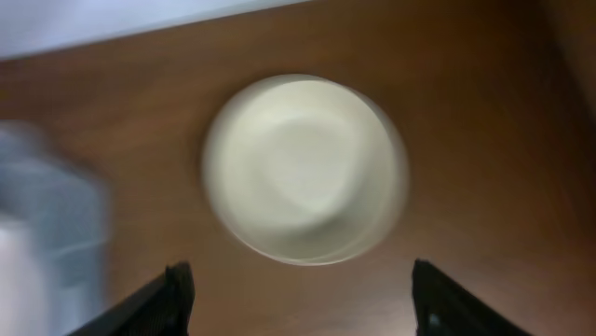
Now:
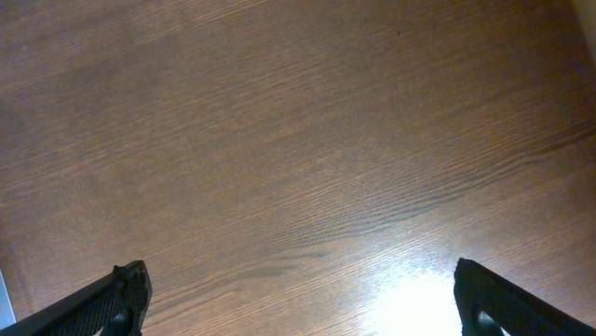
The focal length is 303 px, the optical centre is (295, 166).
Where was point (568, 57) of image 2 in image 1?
out of view
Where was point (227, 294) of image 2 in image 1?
out of view
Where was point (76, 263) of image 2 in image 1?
hidden
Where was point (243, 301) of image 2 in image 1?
out of view
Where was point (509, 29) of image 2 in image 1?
[553, 131]
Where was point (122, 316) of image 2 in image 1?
on the gripper
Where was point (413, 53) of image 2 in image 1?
[474, 143]
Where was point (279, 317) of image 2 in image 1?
out of view
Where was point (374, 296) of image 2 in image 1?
out of view
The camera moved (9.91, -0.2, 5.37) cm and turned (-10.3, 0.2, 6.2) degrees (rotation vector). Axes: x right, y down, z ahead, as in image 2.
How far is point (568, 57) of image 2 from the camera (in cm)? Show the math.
Match in image 1: out of view, so can't triangulate
Estimated depth ≈ 35.1 cm
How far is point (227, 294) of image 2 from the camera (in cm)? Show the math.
Match in image 1: out of view, so can't triangulate
Estimated depth ≈ 31.5 cm
